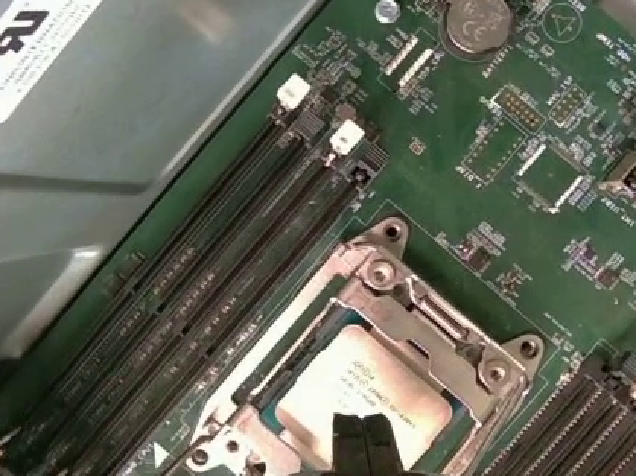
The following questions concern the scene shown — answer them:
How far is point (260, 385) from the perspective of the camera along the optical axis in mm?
182

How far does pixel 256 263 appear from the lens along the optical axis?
0.190m

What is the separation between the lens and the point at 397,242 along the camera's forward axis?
18.8 cm

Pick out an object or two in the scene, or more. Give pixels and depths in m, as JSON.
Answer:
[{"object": "chip", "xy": [355, 382], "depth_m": 0.184}]

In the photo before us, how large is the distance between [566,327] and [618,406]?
0.027 metres

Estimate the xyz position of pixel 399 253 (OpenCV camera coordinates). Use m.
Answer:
(0.025, 0.005, 0.188)

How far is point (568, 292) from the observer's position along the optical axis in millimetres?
188

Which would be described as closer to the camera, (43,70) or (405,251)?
(43,70)

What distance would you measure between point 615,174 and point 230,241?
0.120 meters

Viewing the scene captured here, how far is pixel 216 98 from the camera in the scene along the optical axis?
0.176m

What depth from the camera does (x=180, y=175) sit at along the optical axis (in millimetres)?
195

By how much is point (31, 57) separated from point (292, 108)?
0.316ft

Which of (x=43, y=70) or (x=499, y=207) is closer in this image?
(x=43, y=70)

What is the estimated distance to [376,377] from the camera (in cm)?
18.4

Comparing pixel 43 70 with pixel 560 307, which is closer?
pixel 43 70

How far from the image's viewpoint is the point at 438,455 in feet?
0.627

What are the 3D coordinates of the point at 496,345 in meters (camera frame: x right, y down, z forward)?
(0.055, 0.033, 0.185)

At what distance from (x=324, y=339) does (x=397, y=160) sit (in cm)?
6.0
